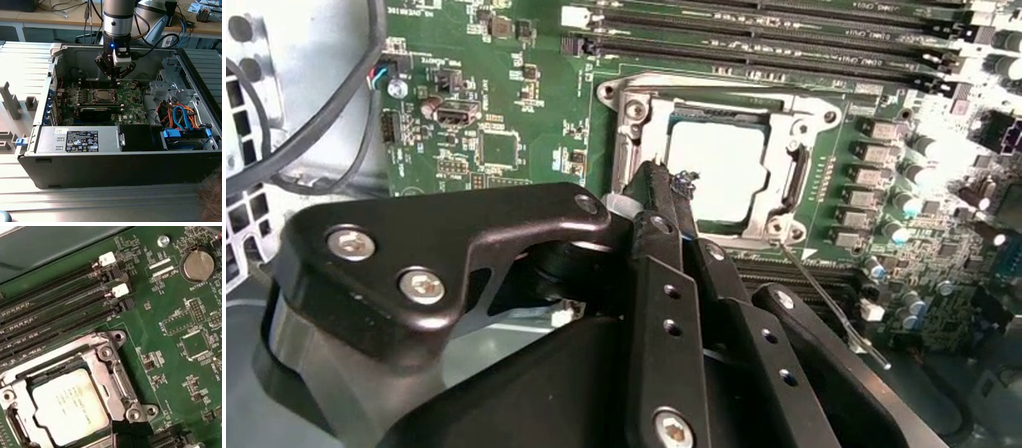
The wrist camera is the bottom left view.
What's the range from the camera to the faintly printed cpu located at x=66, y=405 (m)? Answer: about 0.216 m
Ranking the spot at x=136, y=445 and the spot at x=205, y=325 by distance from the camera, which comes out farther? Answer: the spot at x=205, y=325
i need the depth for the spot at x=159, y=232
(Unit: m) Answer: about 0.209 m
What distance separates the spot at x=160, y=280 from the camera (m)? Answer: about 0.214 m
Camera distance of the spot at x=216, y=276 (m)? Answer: about 0.216 m
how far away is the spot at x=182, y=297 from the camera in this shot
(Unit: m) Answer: about 0.217 m
